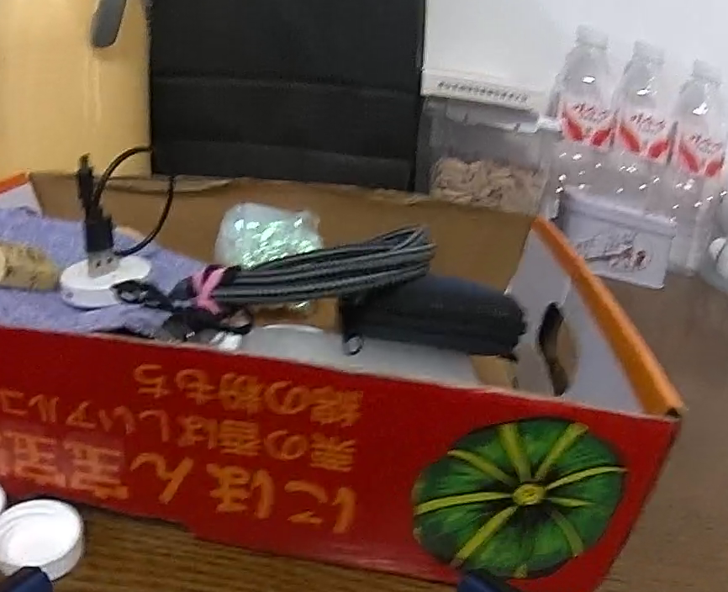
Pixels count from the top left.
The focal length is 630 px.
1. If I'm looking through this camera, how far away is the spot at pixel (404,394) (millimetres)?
152 mm
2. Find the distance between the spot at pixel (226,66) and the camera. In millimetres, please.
554 mm
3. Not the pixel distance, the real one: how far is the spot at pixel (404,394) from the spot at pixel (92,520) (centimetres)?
11.3 cm
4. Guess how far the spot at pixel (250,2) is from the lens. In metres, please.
0.532 m
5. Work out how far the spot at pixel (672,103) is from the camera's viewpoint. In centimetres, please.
58.1 cm
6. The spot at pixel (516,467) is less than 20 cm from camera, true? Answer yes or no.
yes
